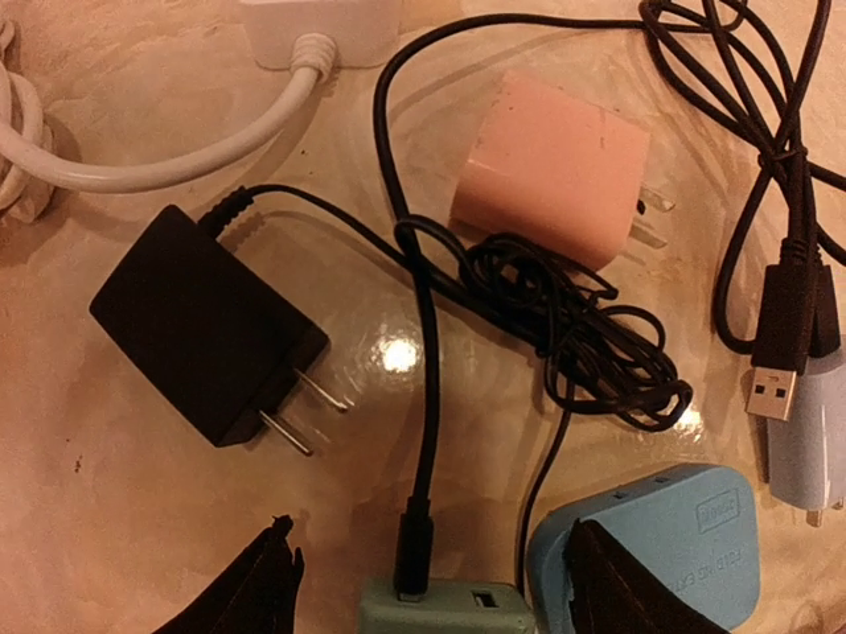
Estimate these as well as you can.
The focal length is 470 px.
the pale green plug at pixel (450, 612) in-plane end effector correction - 0.004 m to the right, then 0.008 m down.
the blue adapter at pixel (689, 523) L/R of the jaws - Right.
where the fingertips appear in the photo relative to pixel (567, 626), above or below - Above.
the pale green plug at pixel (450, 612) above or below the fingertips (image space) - Below.
